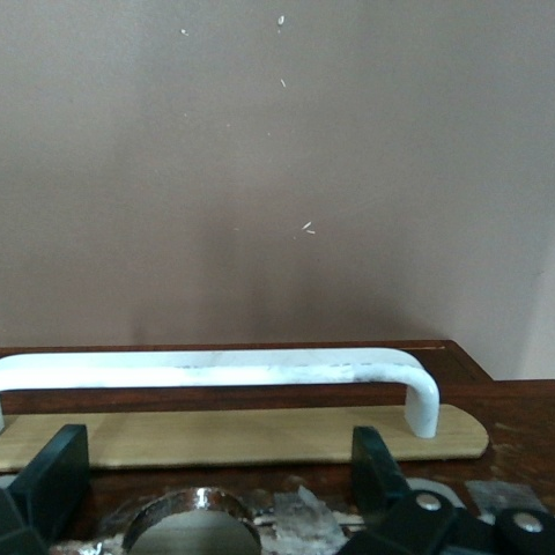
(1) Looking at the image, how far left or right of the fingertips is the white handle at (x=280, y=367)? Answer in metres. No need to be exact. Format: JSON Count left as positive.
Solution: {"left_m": -0.02}
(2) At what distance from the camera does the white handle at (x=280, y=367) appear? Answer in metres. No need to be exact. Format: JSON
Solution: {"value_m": 0.16}
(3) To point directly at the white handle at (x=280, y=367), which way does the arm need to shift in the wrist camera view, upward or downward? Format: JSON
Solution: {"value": "up"}
